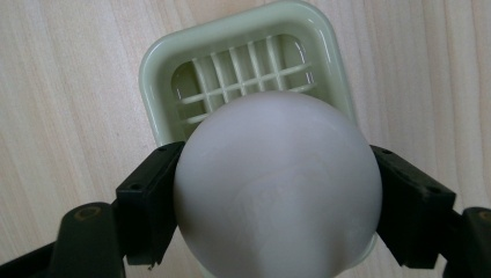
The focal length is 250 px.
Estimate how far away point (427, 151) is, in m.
0.14
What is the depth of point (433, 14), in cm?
13.0
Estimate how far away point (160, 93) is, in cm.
10.7
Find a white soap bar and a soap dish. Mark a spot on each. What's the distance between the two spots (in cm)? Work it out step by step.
White soap bar: at (278, 185), depth ≈ 6.2 cm
Soap dish: at (158, 70), depth ≈ 10.4 cm
Gap in the image plane ≈ 6.0 cm
Depth gap = 10.4 - 6.2 = 4.2 cm
Distance = √(gap in the image plane² + depth gap²) = √(6.0² + 4.2²) = 7.3 cm
